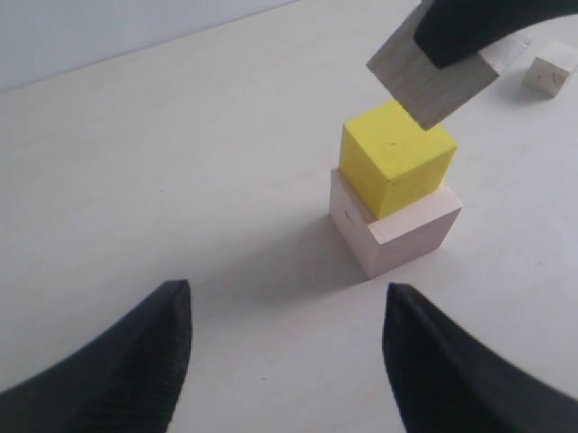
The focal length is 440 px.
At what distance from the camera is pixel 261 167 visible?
492mm

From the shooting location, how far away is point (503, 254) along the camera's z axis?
1.387 feet

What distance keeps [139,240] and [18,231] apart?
12.9cm

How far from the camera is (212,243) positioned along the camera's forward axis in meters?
0.45

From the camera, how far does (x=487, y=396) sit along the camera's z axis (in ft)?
0.23

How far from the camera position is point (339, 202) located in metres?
0.41

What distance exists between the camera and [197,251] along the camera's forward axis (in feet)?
1.45

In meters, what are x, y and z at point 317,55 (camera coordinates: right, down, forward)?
(0.040, -0.185, 0.582)

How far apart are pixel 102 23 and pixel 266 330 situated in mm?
424

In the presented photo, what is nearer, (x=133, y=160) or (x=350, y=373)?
(x=350, y=373)

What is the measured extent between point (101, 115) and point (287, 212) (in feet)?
0.88

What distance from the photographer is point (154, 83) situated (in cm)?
56.9

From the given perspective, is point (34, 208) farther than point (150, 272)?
Yes

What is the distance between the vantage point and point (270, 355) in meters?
0.38

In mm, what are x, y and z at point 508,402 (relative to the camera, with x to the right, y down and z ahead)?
(33, 31, 67)

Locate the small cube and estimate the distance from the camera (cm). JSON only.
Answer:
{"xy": [552, 72], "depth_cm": 50.7}

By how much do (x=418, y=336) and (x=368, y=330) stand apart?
31.3 cm

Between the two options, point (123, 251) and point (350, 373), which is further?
point (123, 251)
